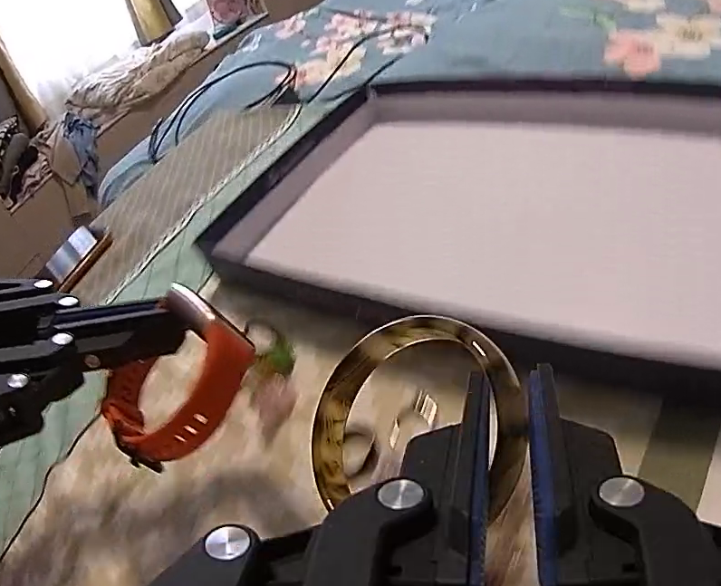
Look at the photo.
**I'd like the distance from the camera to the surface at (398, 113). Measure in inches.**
15.6in

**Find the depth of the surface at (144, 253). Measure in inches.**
16.5in

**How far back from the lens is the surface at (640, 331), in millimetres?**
194mm

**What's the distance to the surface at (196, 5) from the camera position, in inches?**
97.5in

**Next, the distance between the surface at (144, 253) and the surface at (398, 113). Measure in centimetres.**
22.4cm

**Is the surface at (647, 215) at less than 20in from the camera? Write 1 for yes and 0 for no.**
1

